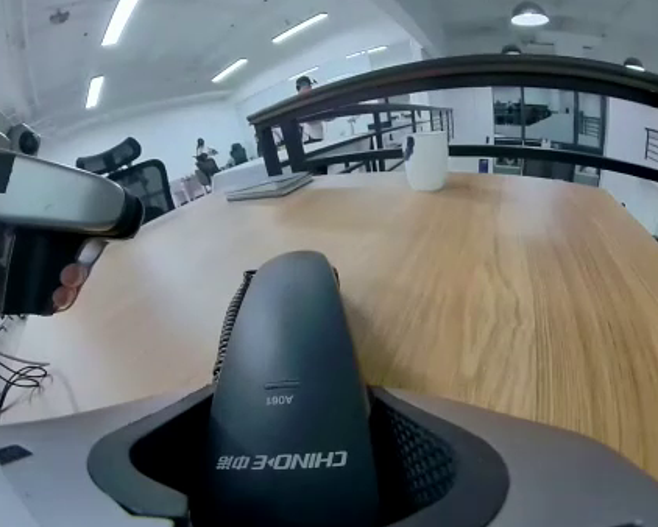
Let me check the distance from the point at column 404, row 384 to the point at column 474, row 278. Give it in cm. Number only.
11.5

Let me check the distance from the point at column 211, row 374 to the point at column 184, row 337. Give it in cm. Number only.
5.9

Let me check the distance from the point at column 452, row 103 to the point at column 102, row 173. Give it in cm. Number only.
679.1

Estimate the camera's range to the point at column 452, row 103. Give it in cm. Number only.
491.2

Tell me the distance between the camera and the point at column 474, row 278. Give it in cm. Number only.
18.4

Depth-wise, how much farther is the point at column 184, row 337 than the point at column 404, row 384 in cm? Number only.
5.9

Estimate how far from the lens the point at column 276, row 418 is. Give it in cm. Number only.
7.5

